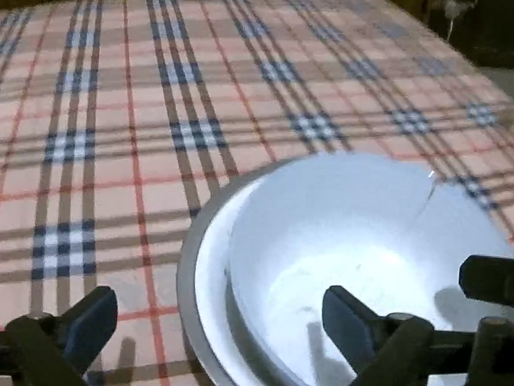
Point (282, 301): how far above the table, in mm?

About 46 mm.

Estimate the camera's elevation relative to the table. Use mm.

About 204 mm.

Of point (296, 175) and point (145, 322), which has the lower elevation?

Point (145, 322).

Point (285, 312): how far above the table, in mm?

About 45 mm.

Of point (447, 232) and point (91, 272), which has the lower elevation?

Point (91, 272).

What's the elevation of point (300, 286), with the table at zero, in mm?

About 45 mm.

